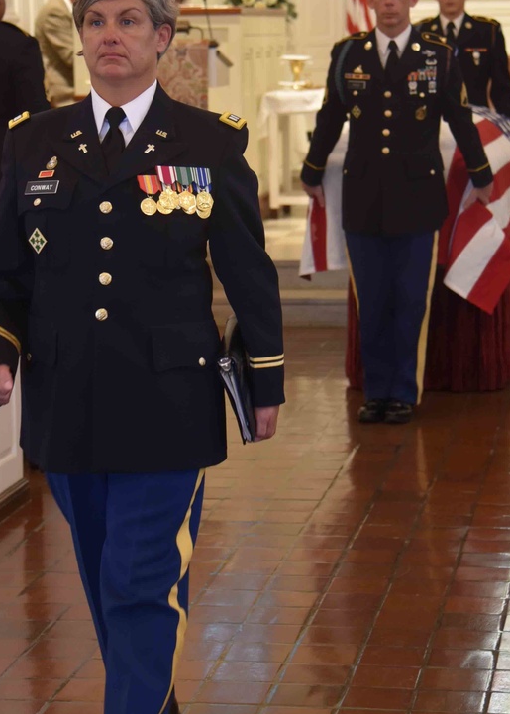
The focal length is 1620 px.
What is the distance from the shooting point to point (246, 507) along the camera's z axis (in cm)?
507

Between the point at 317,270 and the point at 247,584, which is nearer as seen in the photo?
the point at 247,584

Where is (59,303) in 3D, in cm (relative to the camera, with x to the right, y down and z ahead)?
(-33, -9, 278)

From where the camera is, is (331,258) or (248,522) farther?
(331,258)

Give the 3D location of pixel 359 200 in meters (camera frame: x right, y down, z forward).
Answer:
(0.39, -0.58, 5.93)

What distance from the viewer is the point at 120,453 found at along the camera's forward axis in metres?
2.74

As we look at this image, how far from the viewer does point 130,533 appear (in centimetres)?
278

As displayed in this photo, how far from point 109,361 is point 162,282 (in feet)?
0.54

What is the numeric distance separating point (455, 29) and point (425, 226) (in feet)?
5.20

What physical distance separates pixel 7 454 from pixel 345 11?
1105cm

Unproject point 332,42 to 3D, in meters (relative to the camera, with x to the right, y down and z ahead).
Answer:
(0.75, -3.04, 15.49)

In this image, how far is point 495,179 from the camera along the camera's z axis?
21.4ft

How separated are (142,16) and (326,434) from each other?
3.38 m

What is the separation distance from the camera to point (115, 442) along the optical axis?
274 centimetres

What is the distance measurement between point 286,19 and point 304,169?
8242 millimetres

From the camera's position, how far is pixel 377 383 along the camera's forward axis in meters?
6.13

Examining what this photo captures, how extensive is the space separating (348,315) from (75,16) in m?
4.04

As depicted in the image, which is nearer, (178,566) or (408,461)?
(178,566)

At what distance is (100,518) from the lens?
9.50 ft

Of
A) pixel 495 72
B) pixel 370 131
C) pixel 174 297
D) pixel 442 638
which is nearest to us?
pixel 174 297

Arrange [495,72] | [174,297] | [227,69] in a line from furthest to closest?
[227,69] → [495,72] → [174,297]

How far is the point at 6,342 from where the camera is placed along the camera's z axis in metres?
2.79

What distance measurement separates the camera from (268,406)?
9.47 ft
